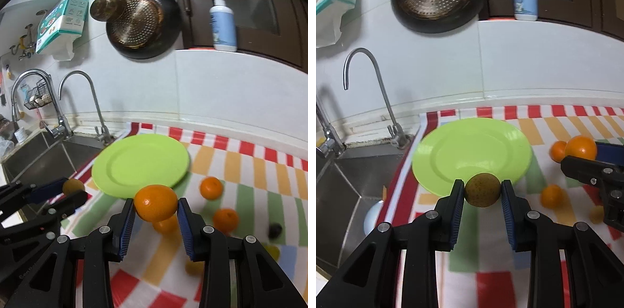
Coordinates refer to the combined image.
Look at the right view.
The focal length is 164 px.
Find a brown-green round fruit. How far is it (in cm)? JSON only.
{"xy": [483, 190], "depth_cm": 11.2}
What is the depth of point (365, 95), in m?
0.384
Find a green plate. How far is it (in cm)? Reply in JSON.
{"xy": [471, 154], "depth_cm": 30.8}
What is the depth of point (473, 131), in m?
0.360
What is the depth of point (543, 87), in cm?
40.8
